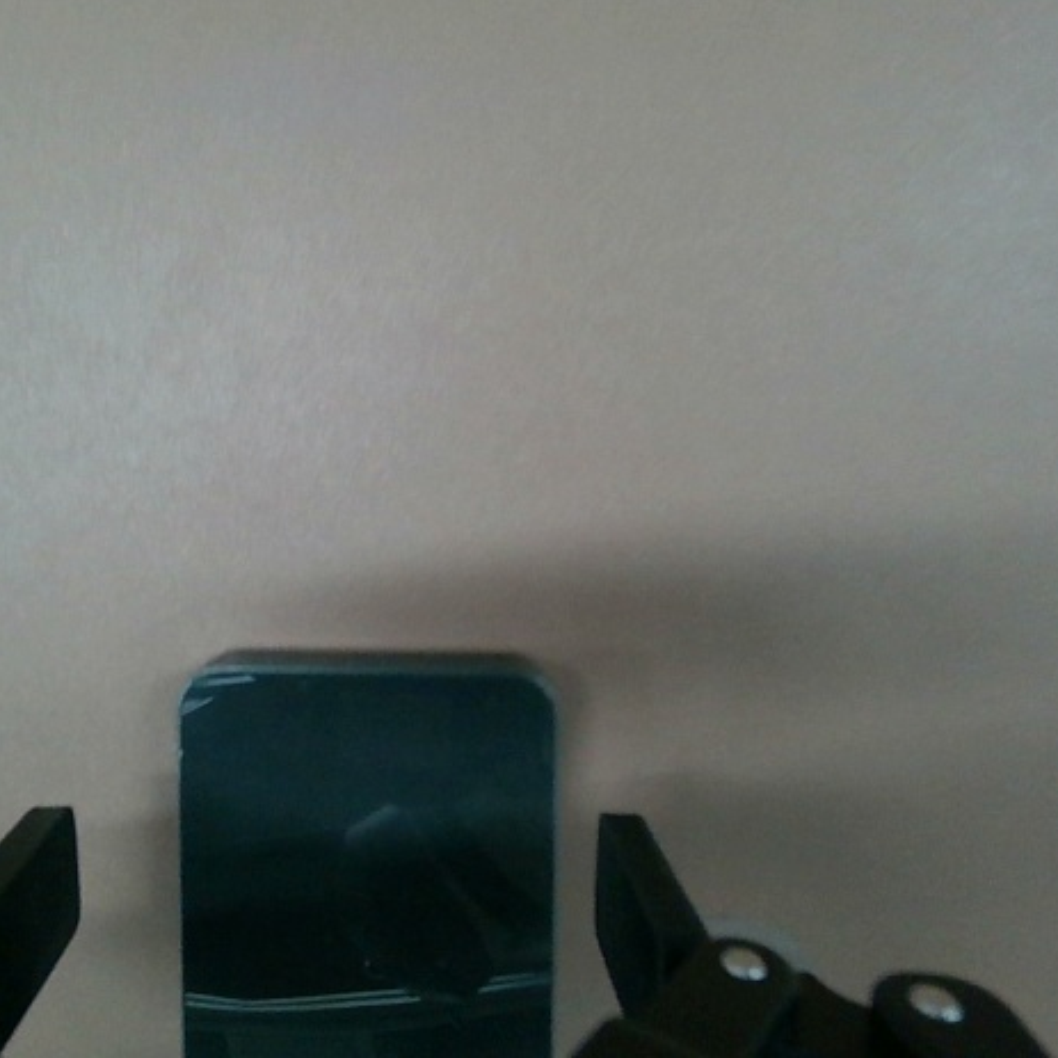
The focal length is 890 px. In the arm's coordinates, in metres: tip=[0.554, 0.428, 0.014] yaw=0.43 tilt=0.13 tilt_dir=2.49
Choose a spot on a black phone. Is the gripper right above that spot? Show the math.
Black phone: at (364, 855)
Going straight down, the gripper lands at: (347, 827)
Gap right in the picture ≈ 0.003 m
Gap up in the picture ≈ -0.006 m
Picture right, in the arm's axes = (cos(yaw), sin(yaw)) = (cos(0.43), sin(0.43)) = (0.909, 0.417)
Picture up, in the arm's axes = (-sin(yaw), cos(yaw)) = (-0.417, 0.909)
Move = gap right × picture right + gap up × picture up = 0.003 × (0.909, 0.417) + (-0.006) × (-0.417, 0.909) = (0.005, -0.004) m
Target = tip + move = (0.554, 0.428) + (0.005, -0.004) = (0.559, 0.424) m
Distance to move = √(0.005² + (-0.004)²) = 0.006 m
Lined up (within 0.02 m)? 0.006 < 0.02, so yes
